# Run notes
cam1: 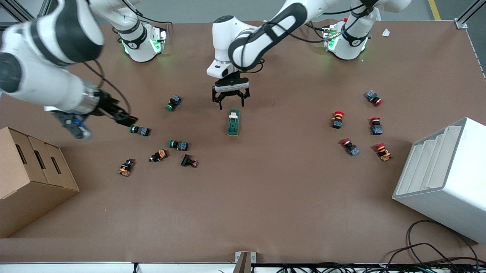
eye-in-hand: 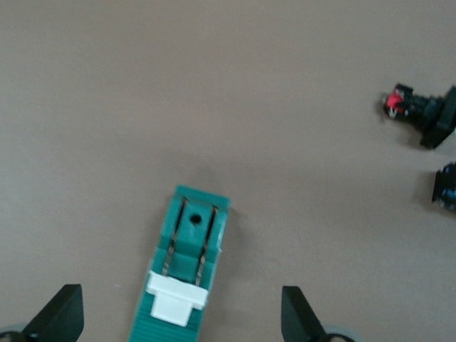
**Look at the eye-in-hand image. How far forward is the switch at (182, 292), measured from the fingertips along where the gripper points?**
~4.8 centimetres

